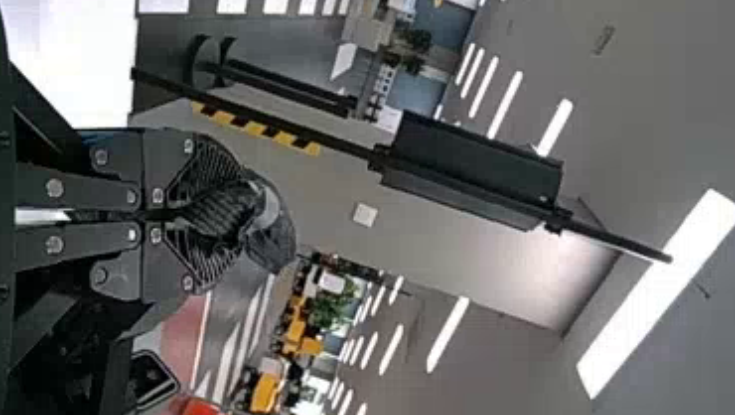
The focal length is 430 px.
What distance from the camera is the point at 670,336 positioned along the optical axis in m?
1.928

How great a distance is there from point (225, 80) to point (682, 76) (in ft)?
9.079

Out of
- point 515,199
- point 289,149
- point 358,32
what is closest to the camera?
point 515,199

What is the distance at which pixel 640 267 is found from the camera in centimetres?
229.8

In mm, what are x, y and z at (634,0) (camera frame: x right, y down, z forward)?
(2157, -1672, 3428)

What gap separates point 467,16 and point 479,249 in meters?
10.916

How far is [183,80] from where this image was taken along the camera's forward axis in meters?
2.318

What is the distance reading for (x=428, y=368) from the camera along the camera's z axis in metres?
5.546

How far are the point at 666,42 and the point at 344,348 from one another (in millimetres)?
10208

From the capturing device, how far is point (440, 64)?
1217.6 cm

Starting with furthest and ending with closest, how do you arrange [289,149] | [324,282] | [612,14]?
[324,282], [612,14], [289,149]

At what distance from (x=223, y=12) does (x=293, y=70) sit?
186.1cm

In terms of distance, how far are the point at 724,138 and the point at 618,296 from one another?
0.966 meters

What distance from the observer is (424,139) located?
5.721 ft

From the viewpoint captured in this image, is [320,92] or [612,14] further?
[612,14]

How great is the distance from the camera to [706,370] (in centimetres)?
169.5

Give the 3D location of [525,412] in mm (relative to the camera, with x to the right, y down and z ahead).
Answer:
(1096, 1424, 2918)

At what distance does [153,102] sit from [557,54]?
4336mm

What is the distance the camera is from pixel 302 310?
9586 mm

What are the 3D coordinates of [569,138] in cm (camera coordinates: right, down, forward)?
(180.0, -62.2, 380.1)

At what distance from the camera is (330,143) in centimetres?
168.8

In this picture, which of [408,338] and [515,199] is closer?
[515,199]

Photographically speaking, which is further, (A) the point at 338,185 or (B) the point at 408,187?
(A) the point at 338,185
